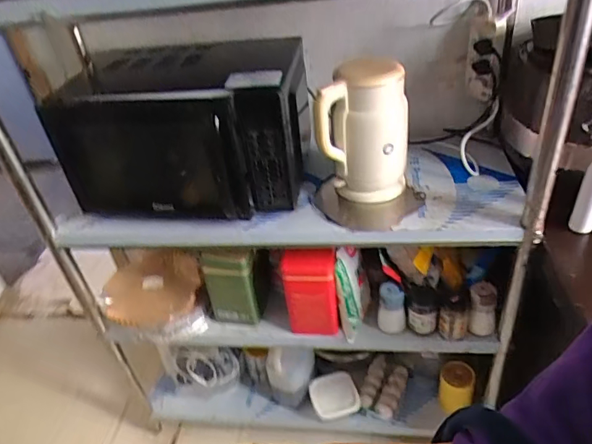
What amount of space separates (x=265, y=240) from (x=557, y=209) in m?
0.54

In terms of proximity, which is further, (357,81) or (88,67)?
(88,67)

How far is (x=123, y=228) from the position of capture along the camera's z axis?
3.092 ft

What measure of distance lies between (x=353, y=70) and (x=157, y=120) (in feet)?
1.20

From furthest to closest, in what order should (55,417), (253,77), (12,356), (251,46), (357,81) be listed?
(12,356), (55,417), (251,46), (357,81), (253,77)

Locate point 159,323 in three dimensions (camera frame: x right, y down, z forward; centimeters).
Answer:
(-31.2, 23.2, 105.7)

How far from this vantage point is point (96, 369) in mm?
1627

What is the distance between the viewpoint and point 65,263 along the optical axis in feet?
3.33

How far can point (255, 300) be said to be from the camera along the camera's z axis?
1.08m

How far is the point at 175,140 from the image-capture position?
822 mm

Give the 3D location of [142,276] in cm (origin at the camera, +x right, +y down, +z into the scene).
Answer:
(-39.1, 13.9, 117.9)

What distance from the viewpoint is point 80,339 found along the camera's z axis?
1733 mm

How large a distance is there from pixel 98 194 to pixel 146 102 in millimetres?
265

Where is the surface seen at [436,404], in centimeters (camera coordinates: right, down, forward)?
(38.9, 50.4, 128.3)

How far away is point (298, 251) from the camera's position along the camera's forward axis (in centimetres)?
94.9

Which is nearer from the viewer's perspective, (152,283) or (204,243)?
(204,243)

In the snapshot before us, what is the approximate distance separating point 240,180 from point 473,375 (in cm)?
77.3

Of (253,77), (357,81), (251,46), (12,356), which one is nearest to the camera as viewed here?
(253,77)

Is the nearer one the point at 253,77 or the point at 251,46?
the point at 253,77

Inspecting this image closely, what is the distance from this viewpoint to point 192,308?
1.11m

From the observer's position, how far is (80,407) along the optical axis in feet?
5.04

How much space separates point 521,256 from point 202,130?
61.7 centimetres

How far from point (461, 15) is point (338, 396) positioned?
0.99 m
